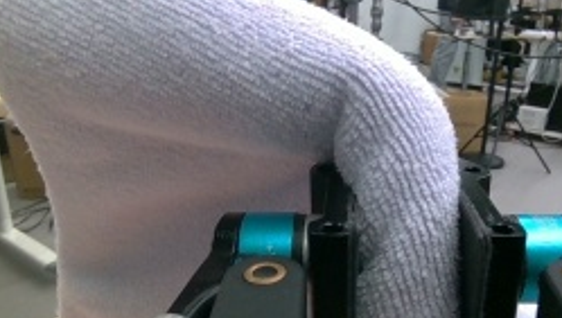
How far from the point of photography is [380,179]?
86 millimetres

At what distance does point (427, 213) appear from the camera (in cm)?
8.4

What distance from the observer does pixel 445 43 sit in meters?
3.983

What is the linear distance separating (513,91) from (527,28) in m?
0.902

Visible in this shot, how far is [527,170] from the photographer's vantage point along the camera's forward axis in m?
2.742

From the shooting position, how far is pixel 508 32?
148.89 inches

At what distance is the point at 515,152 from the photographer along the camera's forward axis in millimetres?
3025

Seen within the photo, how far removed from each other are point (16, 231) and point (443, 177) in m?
2.136

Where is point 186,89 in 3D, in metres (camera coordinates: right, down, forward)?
(-0.020, -0.015, 0.108)

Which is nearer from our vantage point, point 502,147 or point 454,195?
point 454,195

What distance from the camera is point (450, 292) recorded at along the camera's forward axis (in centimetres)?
8.2

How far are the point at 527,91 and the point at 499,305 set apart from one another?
11.747 feet

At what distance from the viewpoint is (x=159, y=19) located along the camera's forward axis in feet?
0.368

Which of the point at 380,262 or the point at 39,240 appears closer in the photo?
the point at 380,262

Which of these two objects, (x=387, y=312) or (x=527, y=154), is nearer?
(x=387, y=312)

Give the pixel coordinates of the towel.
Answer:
[186,118]

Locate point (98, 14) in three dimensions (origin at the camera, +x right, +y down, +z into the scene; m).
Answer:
(-0.033, -0.026, 0.096)

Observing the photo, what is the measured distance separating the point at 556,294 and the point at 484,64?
410.3 centimetres
